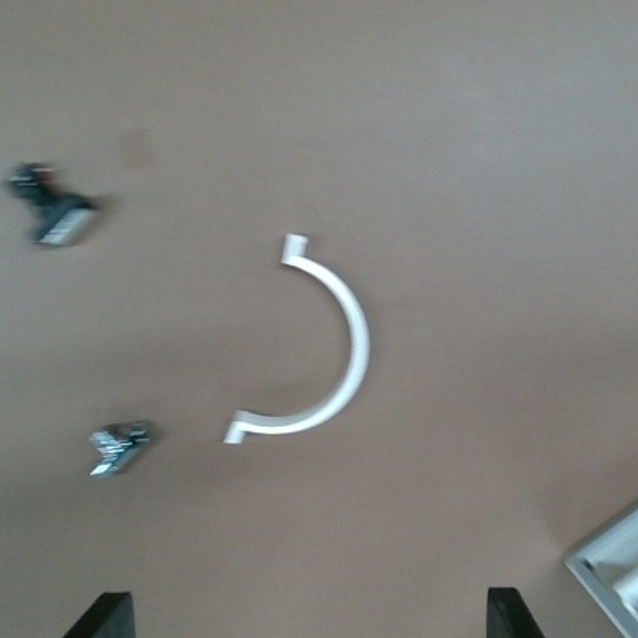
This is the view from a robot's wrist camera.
<question>What distance is the white curved strip seen at <244, 424> from the camera at? Round it.</question>
<answer>approximately 0.54 m</answer>
<question>I need to center on the white curved strip seen at <244, 424>. Shift left or right?</question>
<answer>left</answer>
